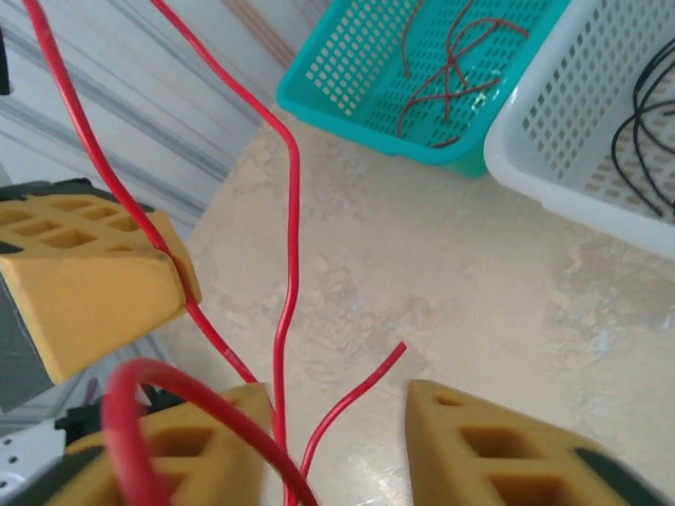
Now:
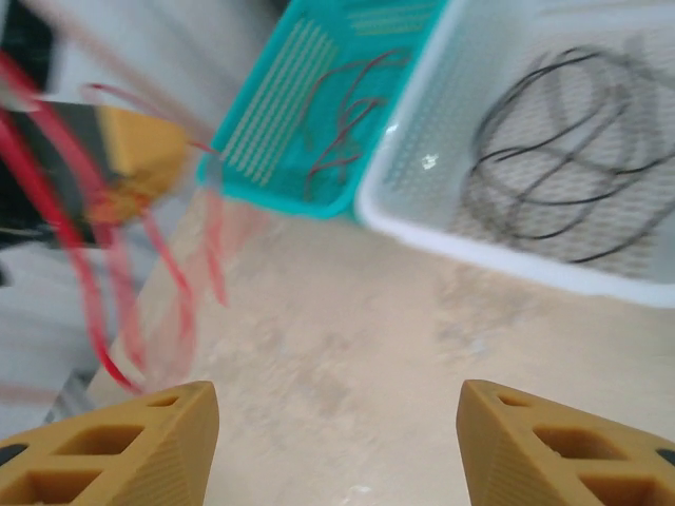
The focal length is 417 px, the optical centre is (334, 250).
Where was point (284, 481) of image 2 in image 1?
[344, 444]
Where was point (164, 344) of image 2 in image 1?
[223, 276]
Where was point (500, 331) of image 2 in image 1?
[638, 330]
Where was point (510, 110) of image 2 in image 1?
out of view
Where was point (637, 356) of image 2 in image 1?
out of view
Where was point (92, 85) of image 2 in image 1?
out of view
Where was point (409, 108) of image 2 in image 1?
[571, 29]
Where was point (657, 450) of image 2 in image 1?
on the gripper
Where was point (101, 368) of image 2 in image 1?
hidden
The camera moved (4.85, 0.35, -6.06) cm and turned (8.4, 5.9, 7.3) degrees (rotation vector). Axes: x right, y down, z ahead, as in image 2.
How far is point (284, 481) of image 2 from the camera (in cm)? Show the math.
In image 1: (344, 444)
Lens distortion: small
Corrected for the turn = (344, 444) rotated by (-8.4, -5.9, -7.3) degrees = (331, 524)
Disparity in x = 331 - 284 = 47 px
Pixels from centre = 331 - 334 = -3 px
Depth = (focal length · move right - pixels from centre · move ahead) / disparity = (417 · 4.85 - (-3) · (-6.06)) / 47 = (2022.45 - 18.18) / 47 = 2004.27 / 47 = 42.6 cm
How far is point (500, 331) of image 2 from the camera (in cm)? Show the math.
In image 1: (638, 330)
Lens distortion: small
Corrected for the turn = (638, 330) rotated by (-8.4, -5.9, -7.3) degrees = (596, 352)
Disparity in x = 596 - 500 = 96 px
Pixels from centre = 596 - 334 = 262 px
Depth = (focal length · move right - pixels from centre · move ahead) / disparity = (417 · 4.85 - 262 · (-6.06)) / 96 = (2022.45 - (-1587.72)) / 96 = 3610.17 / 96 = 37.6 cm
